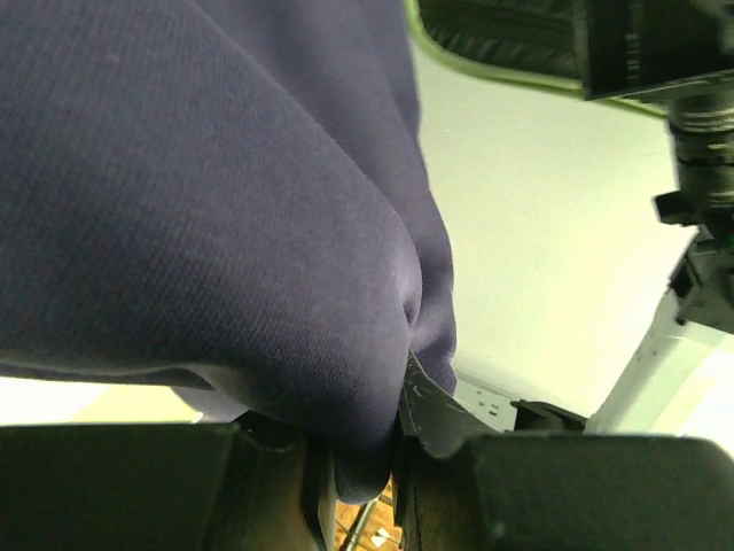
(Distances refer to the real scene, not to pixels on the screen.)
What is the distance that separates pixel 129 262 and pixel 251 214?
0.02m

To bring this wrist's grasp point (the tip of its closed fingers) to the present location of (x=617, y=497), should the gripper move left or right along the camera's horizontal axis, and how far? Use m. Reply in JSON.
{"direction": "right", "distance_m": 0.019}

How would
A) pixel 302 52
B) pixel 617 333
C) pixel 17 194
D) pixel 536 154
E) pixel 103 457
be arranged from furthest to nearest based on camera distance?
pixel 617 333
pixel 536 154
pixel 302 52
pixel 17 194
pixel 103 457

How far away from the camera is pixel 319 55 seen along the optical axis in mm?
166

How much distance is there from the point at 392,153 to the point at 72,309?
0.15m

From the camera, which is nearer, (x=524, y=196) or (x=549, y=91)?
(x=549, y=91)

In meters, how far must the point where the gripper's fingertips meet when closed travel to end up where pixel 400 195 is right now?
0.07

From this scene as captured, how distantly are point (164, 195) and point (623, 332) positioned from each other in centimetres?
74.1

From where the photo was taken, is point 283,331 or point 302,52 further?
point 302,52

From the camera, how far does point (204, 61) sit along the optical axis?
73 millimetres

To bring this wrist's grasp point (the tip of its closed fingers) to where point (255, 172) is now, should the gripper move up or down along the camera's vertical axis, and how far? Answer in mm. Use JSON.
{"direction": "up", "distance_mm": 38}

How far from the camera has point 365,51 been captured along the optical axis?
0.18m

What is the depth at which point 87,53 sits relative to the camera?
0.06 metres

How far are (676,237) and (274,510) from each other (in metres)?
0.67

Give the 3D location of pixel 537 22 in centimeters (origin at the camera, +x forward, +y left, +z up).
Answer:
(41.9, -16.0, 24.3)

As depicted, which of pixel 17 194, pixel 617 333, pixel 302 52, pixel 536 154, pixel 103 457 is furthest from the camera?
pixel 617 333

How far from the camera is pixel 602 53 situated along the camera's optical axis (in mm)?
222

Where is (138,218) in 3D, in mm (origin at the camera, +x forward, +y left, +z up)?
(67, 35, 9)

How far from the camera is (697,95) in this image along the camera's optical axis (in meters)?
0.25

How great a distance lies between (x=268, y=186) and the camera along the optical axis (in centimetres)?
8.0

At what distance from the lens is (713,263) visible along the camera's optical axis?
0.29 meters

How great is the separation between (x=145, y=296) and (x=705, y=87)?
26.5cm

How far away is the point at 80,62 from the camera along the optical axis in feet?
0.20

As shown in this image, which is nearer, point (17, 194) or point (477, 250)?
point (17, 194)

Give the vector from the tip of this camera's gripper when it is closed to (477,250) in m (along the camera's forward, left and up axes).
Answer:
(0.534, -0.168, 0.063)

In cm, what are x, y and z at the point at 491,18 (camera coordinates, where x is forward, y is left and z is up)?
(41.9, -11.6, 24.6)

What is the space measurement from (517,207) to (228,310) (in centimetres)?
60.9
